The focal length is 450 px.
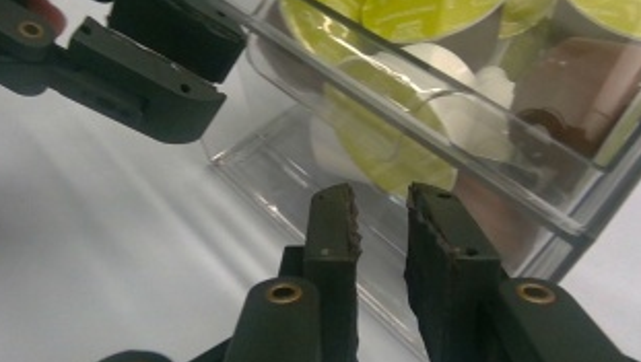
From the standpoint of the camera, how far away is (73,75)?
11.3cm

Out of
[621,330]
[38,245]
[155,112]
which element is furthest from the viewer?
[38,245]

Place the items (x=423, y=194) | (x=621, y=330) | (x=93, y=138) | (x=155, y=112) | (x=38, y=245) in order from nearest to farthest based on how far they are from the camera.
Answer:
(x=423, y=194) → (x=155, y=112) → (x=621, y=330) → (x=38, y=245) → (x=93, y=138)

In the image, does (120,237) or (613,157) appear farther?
(120,237)

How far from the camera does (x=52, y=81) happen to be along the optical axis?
11.4 centimetres

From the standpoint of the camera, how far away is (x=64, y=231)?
212 mm

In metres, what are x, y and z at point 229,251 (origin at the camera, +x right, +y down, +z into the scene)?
(-0.040, 0.032, 0.201)

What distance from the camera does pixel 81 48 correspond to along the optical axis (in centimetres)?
11.1

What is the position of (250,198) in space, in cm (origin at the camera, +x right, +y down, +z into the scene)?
(-3.3, 0.9, 21.8)

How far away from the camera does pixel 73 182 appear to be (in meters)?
0.230

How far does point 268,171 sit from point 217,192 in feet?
0.089

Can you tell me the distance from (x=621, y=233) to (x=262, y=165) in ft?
0.567

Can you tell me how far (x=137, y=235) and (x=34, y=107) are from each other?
0.118m

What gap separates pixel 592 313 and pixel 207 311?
0.158 m

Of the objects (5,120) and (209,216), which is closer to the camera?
(209,216)

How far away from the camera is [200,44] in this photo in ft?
0.491

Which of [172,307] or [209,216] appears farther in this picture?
[209,216]

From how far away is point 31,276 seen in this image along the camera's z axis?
199mm

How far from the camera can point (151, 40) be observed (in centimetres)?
15.1

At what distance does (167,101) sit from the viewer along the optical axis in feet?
0.400

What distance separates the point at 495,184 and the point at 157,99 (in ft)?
0.291

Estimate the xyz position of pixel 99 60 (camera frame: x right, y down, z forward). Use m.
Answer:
(-0.054, -0.030, 0.113)

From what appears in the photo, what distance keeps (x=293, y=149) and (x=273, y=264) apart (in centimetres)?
6.6
